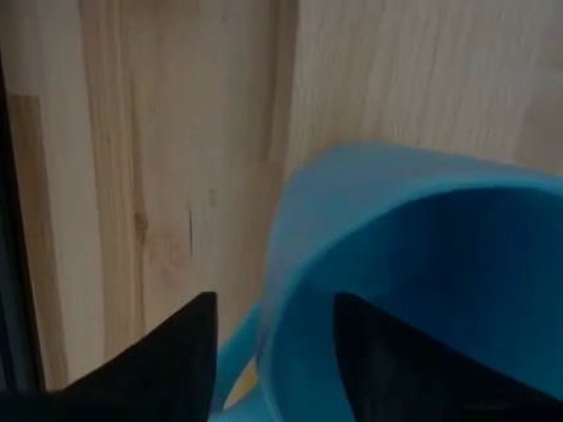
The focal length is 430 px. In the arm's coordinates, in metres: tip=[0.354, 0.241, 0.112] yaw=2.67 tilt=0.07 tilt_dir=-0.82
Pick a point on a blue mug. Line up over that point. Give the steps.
Blue mug: at (562, 276)
Spot straight below the gripper: (284, 315)
Error right in the image ~ 0.071 m
Error up in the image ~ 0.010 m
Image right, in the arm's axes = (cos(yaw), sin(yaw)) = (cos(2.67), sin(2.67)) = (-0.891, 0.454)
Image up, in the arm's axes = (-sin(yaw), cos(yaw)) = (-0.454, -0.891)
Move = error right * image right + error up * image up = 0.071 * (-0.891, 0.454) + 0.010 * (-0.454, -0.891) = (-0.068, 0.023) m
New position = tip + move = (0.354, 0.241) + (-0.068, 0.023) = (0.286, 0.264) m
Length of the move = sqrt((-0.068)**2 + 0.023**2) = 0.072 m
Lined up before the move (within 0.02 m)? 0.072 >= 0.02, so no
